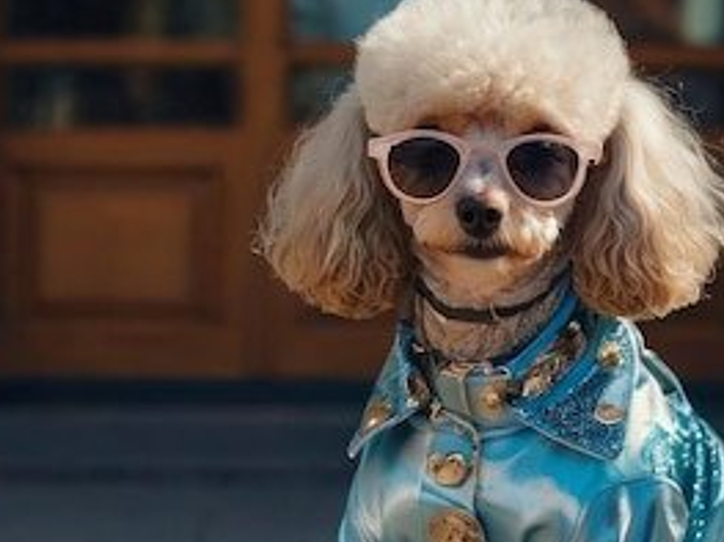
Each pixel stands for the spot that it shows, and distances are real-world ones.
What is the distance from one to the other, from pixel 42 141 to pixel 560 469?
19.4 feet

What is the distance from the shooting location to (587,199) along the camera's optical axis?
2.71m

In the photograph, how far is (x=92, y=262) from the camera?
8.29m

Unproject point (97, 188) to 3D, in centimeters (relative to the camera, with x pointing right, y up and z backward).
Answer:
(-103, 32, -831)

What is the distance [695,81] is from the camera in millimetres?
8305

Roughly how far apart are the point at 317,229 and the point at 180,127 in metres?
5.66

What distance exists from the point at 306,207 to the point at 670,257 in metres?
0.47

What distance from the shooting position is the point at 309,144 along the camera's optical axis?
279 cm

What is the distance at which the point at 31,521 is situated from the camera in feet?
21.2

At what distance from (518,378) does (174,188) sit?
571cm

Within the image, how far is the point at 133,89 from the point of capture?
8373 millimetres

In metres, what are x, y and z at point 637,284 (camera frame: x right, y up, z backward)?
(0.35, -0.02, -2.65)

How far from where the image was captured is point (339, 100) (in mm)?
2792

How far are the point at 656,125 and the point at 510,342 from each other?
1.10 feet

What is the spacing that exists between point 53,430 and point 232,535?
69.9 inches

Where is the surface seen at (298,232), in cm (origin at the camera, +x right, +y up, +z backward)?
(-8, 5, -273)

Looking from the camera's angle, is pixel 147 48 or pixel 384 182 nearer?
pixel 384 182

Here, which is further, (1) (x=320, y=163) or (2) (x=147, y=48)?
(2) (x=147, y=48)

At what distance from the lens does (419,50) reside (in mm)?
2631

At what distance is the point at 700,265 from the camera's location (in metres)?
2.71

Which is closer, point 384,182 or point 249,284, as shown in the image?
point 384,182
